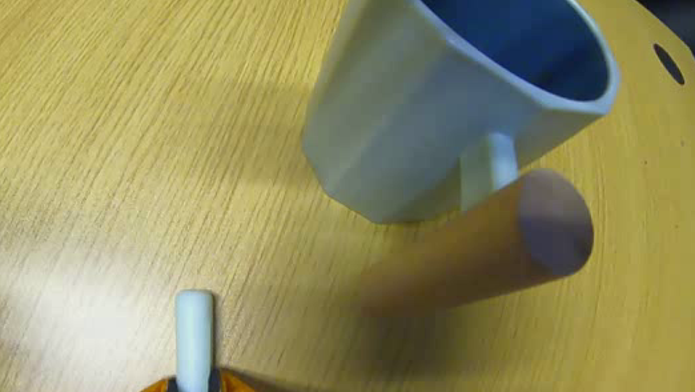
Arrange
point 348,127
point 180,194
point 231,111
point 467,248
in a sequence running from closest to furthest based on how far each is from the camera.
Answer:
1. point 467,248
2. point 348,127
3. point 180,194
4. point 231,111

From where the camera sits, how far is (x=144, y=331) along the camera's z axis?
0.13m

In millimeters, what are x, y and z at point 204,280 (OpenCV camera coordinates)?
(-50, 34, 142)

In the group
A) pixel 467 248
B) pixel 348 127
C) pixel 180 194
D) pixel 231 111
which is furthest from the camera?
pixel 231 111

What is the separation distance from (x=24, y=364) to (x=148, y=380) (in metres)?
0.05

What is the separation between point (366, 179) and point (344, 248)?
37 mm

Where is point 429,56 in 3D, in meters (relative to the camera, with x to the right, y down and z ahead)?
(0.019, -0.031, 0.083)

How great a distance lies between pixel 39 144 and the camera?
13.9 cm

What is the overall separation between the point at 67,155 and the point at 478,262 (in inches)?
5.99

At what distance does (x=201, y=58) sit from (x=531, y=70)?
0.14m

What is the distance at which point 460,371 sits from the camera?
0.16 meters

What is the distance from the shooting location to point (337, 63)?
0.12 metres

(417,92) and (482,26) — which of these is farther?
(482,26)

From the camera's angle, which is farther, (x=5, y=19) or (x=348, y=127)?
(x=5, y=19)

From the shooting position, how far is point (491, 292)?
84 millimetres

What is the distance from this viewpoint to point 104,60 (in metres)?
0.16

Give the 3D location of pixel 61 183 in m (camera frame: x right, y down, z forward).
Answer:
(-0.108, -0.007, 0.137)

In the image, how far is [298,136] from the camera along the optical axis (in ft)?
0.58

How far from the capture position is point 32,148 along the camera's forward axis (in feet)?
0.45

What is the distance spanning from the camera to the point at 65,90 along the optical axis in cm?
15.2

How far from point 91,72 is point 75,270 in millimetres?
102

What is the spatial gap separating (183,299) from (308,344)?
0.05 metres

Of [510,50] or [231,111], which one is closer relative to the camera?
[510,50]
